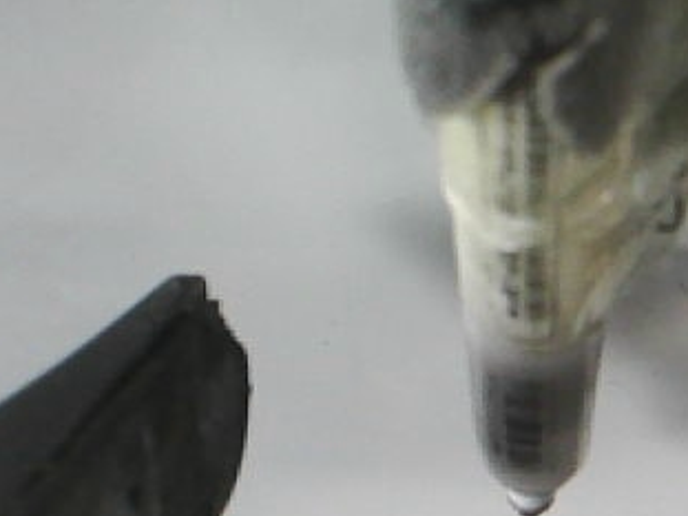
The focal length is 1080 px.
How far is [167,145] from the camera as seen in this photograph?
12.6 cm

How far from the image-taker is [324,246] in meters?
0.139

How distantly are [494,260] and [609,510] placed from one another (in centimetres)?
12.0

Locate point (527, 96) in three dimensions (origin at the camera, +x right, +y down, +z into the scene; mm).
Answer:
(13, -11, 75)

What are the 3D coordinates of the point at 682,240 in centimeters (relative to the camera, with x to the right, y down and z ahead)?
(4.0, -0.2, 12.8)

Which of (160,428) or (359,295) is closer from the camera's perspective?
(160,428)

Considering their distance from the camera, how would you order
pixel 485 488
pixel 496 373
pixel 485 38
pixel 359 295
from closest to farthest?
pixel 485 38 → pixel 496 373 → pixel 359 295 → pixel 485 488

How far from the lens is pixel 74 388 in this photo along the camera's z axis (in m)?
0.098

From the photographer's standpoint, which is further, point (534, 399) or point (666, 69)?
point (534, 399)

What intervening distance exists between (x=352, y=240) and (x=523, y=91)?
0.064m

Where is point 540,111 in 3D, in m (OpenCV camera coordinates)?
(0.014, -0.010, 0.076)

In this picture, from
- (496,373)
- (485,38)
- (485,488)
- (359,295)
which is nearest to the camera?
(485,38)

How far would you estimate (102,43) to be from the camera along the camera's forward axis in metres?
0.113

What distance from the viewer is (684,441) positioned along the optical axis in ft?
0.561

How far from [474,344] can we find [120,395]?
3.1 cm

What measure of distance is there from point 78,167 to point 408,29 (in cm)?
5.7

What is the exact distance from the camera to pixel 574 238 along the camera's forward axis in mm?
87

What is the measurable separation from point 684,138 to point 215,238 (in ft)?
0.222

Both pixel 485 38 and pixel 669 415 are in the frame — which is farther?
pixel 669 415

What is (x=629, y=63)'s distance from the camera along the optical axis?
0.250 ft

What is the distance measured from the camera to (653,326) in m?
0.145

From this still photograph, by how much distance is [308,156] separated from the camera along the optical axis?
124 millimetres

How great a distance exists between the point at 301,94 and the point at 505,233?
0.037 metres
